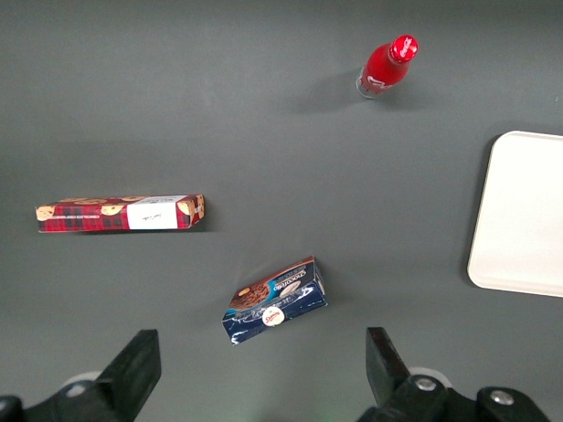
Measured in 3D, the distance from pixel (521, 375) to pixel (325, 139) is 22.0 inches.
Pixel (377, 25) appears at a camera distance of 21.6 inches.
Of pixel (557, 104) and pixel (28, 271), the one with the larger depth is pixel (28, 271).
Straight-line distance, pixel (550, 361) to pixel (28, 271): 37.6 inches.
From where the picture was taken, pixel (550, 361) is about 24.7 inches away.
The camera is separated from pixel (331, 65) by 22.1 inches.
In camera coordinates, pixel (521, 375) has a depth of 24.9 inches.
